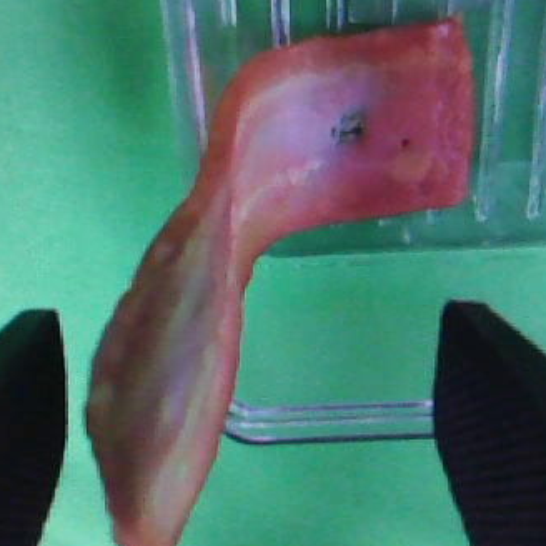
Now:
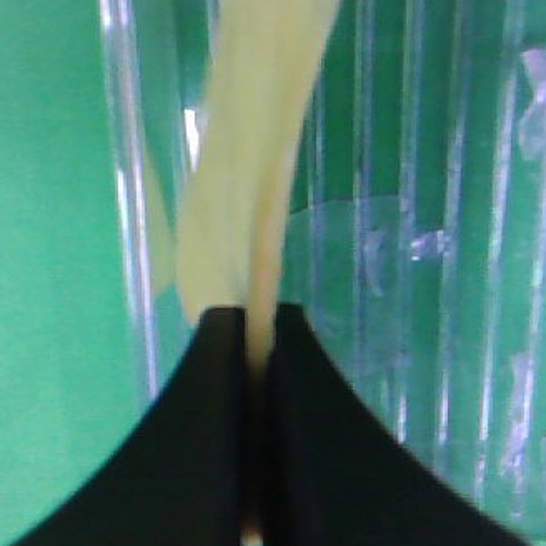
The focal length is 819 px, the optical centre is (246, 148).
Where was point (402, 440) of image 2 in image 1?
[495, 108]
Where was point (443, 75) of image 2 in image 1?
out of view
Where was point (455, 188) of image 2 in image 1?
out of view
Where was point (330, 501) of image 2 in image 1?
on the gripper
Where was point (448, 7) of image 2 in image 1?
out of view
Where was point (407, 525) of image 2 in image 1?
on the gripper
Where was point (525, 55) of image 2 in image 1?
out of view
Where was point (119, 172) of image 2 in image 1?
out of view
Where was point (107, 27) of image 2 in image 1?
out of view
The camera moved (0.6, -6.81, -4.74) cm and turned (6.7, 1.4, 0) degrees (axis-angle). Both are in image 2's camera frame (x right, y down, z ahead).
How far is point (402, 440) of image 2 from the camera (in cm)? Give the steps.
In image 1: (495, 108)
Lens distortion: small
With the camera's turn undone = (495, 108) rotated by (-6.7, -1.4, 0) degrees = (474, 204)
Parallax in y = 204 - 440 = -236 px
Pixels from centre = 204 - 148 = 56 px
Depth = (focal length · move down - pixels from centre · move ahead) / parallax = (819 · (-6.81) - 56 · (-4.74)) / (-236) = (-5577.39 - (-265.44)) / (-236) = -5311.95 / (-236) = 22.5 cm
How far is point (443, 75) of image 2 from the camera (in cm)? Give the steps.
In image 1: out of view, so can't triangulate
Estimated depth ≈ 19.0 cm
